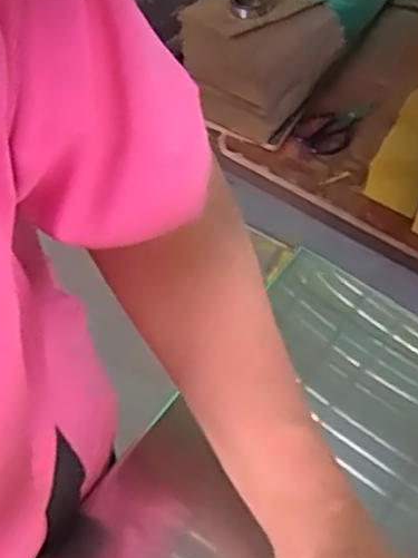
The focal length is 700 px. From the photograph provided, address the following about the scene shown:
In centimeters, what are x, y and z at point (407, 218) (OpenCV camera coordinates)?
(31.0, -9.4, 108.2)

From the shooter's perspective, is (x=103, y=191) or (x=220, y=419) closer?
(x=103, y=191)

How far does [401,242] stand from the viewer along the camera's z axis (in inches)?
41.97

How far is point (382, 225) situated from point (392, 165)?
0.320 feet

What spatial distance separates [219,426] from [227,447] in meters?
0.011

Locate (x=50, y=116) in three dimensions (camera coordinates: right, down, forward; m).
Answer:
(-0.060, -0.062, 0.267)

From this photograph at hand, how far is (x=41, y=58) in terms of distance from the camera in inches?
9.64

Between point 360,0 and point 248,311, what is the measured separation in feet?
4.158

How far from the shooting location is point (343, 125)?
1228 millimetres

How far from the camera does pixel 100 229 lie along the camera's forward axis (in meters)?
0.338

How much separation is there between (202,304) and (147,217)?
5.4cm

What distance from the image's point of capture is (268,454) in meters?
0.365

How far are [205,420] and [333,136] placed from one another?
34.91 inches

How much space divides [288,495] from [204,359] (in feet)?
0.246

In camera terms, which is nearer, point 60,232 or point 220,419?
point 60,232

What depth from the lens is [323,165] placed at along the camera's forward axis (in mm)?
1154

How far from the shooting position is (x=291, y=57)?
124.3cm

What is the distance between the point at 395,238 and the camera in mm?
1082

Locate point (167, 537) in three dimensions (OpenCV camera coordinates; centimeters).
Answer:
(-3.6, 23.5, 72.2)

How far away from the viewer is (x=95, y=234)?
0.341m
